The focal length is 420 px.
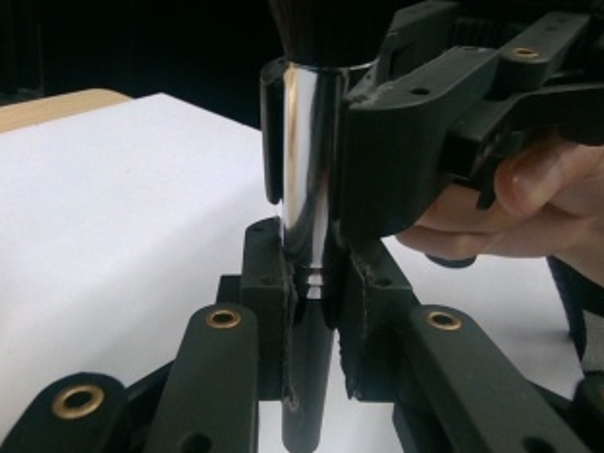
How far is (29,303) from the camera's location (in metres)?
0.218

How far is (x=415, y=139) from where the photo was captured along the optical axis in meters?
0.063

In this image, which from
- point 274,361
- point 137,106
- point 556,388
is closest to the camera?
point 274,361

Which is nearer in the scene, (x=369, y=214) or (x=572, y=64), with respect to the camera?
(x=369, y=214)

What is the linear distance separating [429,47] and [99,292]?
0.214 m

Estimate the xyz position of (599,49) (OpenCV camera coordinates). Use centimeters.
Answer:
(6.0, -3.6, 9.0)

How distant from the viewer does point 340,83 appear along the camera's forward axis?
6.5 cm

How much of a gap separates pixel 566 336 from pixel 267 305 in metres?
0.329

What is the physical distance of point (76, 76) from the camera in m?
1.267

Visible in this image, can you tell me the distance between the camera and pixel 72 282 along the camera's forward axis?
0.238 metres

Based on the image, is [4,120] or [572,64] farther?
[4,120]

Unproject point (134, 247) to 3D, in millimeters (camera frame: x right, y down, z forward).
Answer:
(-115, 15, 279)

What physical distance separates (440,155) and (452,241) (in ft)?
0.310

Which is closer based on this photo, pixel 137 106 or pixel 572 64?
pixel 572 64

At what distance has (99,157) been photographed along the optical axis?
367 millimetres

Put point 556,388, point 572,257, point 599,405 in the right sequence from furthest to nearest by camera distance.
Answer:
point 556,388 > point 572,257 > point 599,405

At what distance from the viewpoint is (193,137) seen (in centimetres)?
45.3

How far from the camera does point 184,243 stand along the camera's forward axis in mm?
298

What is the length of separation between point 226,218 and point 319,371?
25.0cm

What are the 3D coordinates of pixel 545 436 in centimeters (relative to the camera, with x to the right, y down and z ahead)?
(2.8, 2.4, 5.0)

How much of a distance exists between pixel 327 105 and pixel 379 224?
0.021 meters

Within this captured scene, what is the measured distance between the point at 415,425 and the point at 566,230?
153mm

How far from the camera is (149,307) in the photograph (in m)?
0.240
